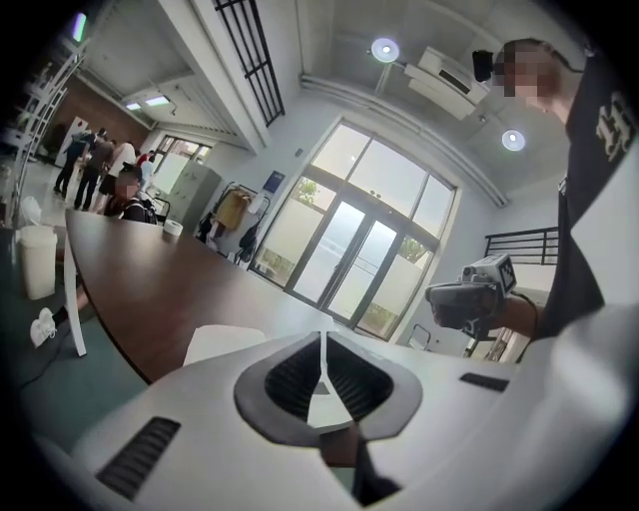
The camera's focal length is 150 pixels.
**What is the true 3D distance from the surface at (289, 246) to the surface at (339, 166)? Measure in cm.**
About 218.9cm

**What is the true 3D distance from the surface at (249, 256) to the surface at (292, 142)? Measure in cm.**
About 268.3cm

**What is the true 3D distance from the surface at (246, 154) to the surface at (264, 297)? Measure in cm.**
About 368.7cm

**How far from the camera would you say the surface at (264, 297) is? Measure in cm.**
About 68.7cm

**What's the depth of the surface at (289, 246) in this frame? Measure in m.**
About 3.143m

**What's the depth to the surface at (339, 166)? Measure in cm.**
About 318.9cm

